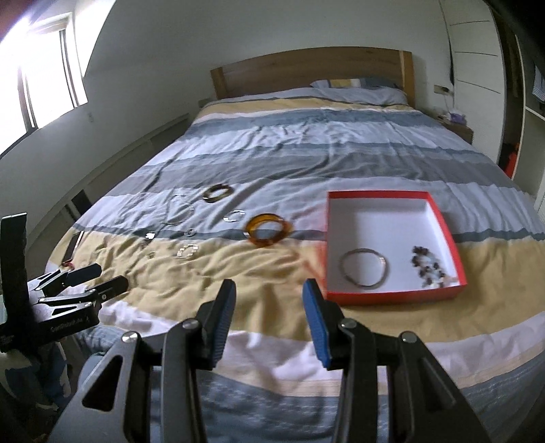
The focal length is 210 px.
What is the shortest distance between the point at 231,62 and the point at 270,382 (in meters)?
2.200

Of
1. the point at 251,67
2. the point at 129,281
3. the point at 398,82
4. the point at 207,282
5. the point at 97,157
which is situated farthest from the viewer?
the point at 251,67

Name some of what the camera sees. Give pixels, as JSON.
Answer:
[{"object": "dark beaded bracelet", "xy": [427, 265]}, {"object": "thin silver bangle", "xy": [364, 267]}, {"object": "amber bangle", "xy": [269, 230]}, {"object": "dark bangle", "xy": [217, 192]}]

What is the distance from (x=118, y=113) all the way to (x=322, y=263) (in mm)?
1821

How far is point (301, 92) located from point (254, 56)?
0.671 meters

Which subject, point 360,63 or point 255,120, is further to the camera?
point 360,63

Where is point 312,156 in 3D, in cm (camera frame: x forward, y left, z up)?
(58.6, -12.8, 21.6)

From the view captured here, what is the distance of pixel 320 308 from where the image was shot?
0.090 meters

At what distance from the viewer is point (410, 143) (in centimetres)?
57.2

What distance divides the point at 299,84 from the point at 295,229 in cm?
169.3

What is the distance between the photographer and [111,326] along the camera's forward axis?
24.6 centimetres

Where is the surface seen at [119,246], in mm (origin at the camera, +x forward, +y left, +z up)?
(426, 378, -45)

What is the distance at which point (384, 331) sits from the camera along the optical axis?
19.9 cm

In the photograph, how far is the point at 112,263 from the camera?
1.305 feet

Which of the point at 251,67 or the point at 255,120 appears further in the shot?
the point at 251,67

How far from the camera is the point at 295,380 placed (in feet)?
0.607

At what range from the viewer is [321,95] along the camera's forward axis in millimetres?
1270

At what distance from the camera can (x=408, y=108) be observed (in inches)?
40.20
